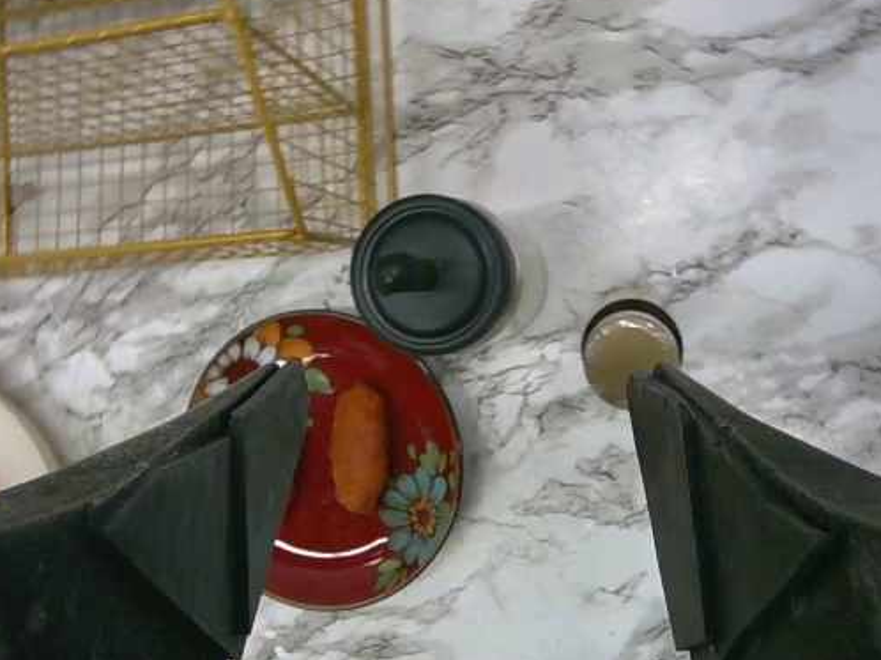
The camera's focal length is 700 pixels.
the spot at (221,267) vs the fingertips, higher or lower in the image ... higher
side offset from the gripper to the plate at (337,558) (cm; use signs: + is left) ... 8.1
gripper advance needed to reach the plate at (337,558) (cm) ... 5.0
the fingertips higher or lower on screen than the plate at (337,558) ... higher
